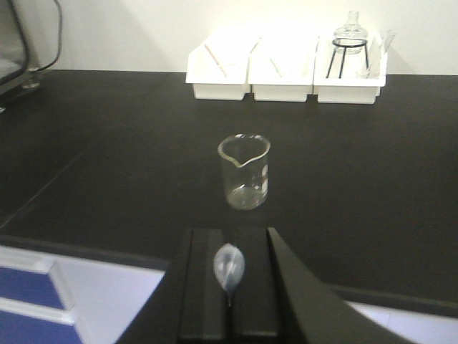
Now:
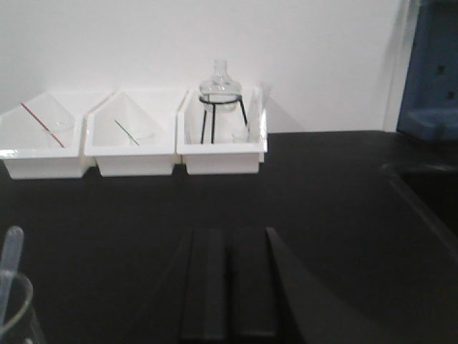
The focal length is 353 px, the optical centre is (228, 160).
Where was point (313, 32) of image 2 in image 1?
out of view
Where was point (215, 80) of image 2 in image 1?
[347, 28]
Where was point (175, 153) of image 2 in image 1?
[311, 84]
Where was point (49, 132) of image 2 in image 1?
[219, 65]
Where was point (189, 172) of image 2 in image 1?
[319, 100]
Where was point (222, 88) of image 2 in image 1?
[352, 34]
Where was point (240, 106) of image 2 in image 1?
[364, 49]
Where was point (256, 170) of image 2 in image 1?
[372, 102]
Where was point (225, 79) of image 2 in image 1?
[355, 27]
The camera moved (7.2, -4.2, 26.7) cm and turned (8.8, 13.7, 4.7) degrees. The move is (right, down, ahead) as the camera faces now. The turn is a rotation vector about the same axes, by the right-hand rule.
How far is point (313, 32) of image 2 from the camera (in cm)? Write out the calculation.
In image 1: out of view, so can't triangulate
Estimated depth ≈ 73.7 cm
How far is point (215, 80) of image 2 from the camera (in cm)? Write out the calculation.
In image 1: (347, 28)
Lens distortion: small
Without the rotation = (347, 28) rotated by (-8.8, -13.7, -4.7) degrees = (247, 86)
Disparity in x = 247 - 215 = 32 px
Pixels from centre = 247 - 228 = 19 px
Depth = (focal length · move right - pixels from centre · move ahead) / disparity = (353 · 7.2 - 19 · 26.7) / 32 = (2541.6 - 507.3) / 32 = 2034.3 / 32 = 63.6 cm
